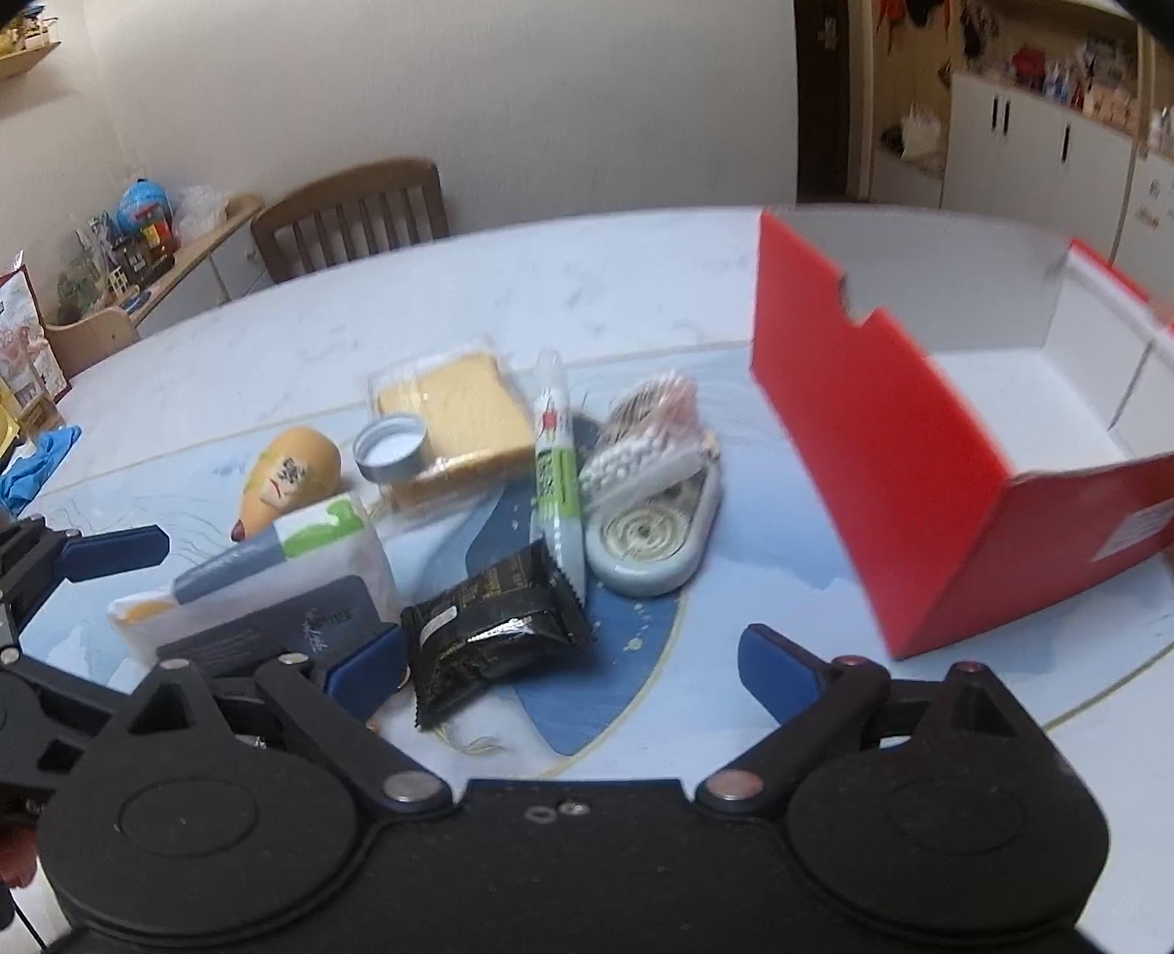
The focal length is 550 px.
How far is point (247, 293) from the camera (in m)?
0.945
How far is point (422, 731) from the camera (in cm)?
19.9
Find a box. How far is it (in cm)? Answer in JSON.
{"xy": [992, 472], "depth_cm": 11.9}
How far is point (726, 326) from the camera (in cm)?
36.5
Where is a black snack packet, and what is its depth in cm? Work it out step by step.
Location: (515, 614)
Opposite edges: (457, 585), (505, 676)
Apparent size = √((505 − 457)² + (676 − 585)²) = 103 px
Real size ≈ 4.0 cm
Depth = focal length × real size / apparent size = 550 × 4.0 / 103 = 21.4 cm
